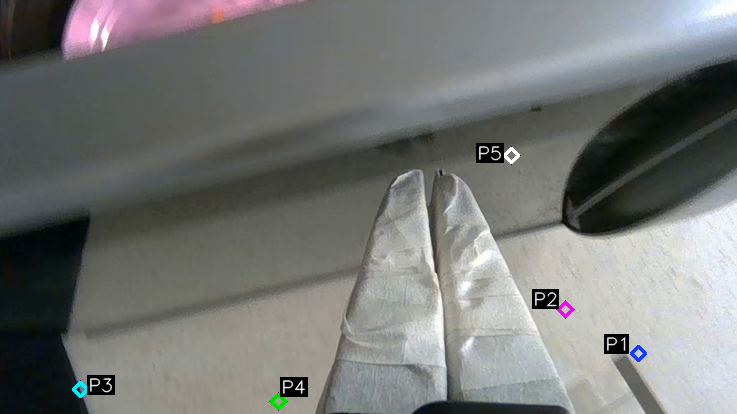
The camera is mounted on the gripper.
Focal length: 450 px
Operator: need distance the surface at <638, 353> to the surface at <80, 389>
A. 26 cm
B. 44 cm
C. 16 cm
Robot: B.
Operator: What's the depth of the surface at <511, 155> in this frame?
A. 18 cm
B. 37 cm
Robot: B.
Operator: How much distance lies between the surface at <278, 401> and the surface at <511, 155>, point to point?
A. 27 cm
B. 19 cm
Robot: A.
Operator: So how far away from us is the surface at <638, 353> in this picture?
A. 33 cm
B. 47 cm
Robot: A.
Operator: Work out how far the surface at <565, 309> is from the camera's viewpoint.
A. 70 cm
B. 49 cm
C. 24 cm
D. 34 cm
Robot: D.
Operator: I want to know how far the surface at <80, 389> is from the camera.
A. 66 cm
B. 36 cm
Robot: B.
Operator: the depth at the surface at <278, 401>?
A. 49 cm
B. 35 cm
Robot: B.
